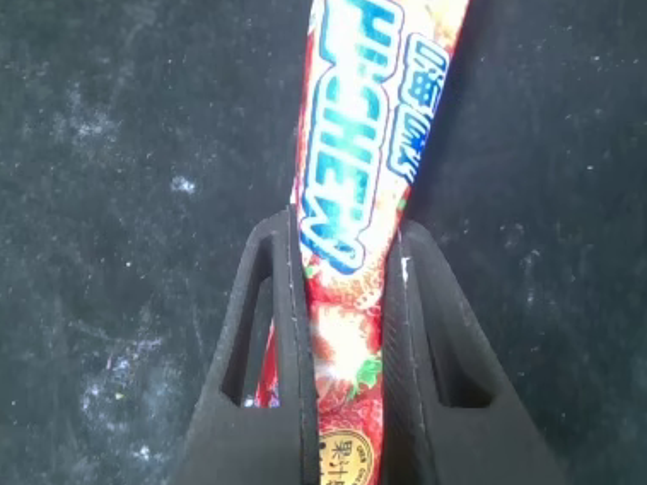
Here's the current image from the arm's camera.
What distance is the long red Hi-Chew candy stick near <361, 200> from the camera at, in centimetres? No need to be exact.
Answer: ~11 cm
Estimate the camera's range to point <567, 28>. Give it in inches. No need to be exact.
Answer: ~5 in
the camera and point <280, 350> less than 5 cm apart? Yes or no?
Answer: no
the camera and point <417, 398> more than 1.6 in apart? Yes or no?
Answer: yes
